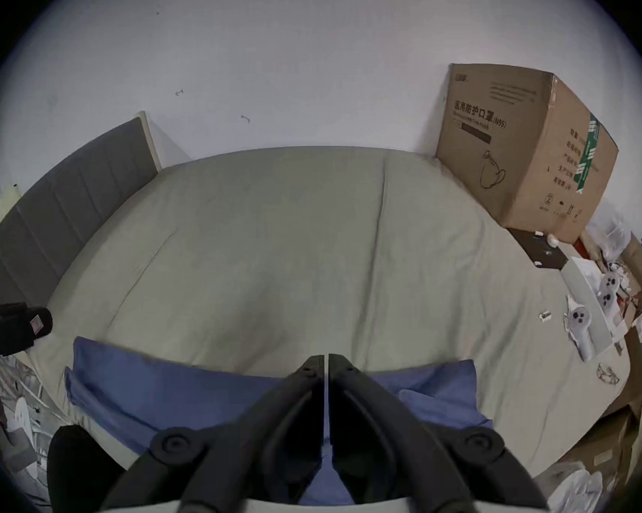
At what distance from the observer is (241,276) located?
14.40 inches

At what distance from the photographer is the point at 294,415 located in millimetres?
60

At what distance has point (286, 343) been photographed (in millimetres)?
276

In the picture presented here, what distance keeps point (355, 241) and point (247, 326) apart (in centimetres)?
25.7

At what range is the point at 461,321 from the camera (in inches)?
11.28

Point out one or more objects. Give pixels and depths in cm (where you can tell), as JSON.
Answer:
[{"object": "shirt", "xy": [181, 386], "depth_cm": 21.5}, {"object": "open box", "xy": [599, 331]}]

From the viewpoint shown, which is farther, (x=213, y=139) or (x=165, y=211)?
(x=213, y=139)

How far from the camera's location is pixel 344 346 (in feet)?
0.891

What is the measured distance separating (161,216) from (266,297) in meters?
0.504

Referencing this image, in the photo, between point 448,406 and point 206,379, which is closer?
point 448,406

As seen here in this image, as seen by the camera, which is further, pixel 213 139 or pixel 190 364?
pixel 213 139

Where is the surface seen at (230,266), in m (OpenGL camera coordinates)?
(-0.173, -0.017, -0.385)

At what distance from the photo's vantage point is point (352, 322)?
297mm

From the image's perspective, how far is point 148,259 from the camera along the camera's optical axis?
409 millimetres

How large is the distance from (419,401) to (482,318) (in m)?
0.191

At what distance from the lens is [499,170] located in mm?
485

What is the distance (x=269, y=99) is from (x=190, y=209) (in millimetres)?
643

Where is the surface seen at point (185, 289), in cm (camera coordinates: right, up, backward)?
(-25.4, -5.8, -34.6)
